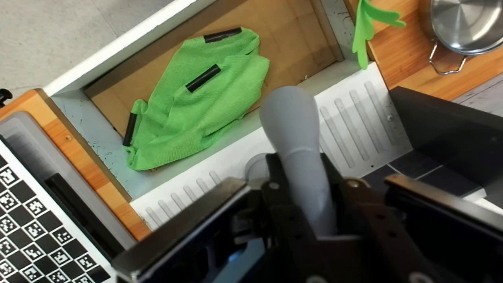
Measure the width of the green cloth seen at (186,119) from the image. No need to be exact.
About 11 cm.

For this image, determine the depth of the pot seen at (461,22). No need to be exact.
About 28 cm.

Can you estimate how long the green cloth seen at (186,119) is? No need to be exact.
About 23 cm.

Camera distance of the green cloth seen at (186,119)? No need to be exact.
About 37 cm.

